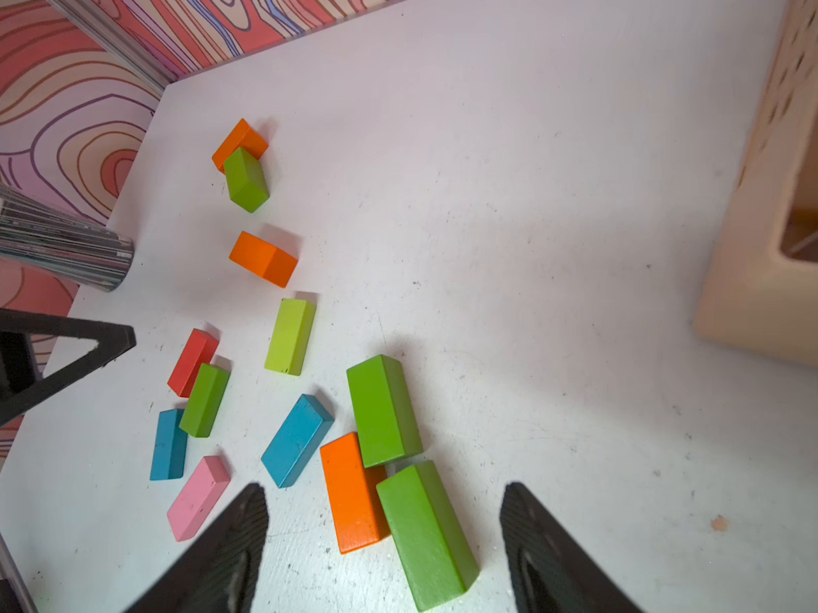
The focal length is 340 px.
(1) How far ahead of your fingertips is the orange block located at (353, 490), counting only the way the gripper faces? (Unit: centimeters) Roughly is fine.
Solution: 8 cm.
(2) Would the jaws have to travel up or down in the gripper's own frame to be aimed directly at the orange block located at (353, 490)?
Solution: Down.
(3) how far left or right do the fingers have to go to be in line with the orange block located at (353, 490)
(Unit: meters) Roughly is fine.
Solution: Left: 0.02 m.
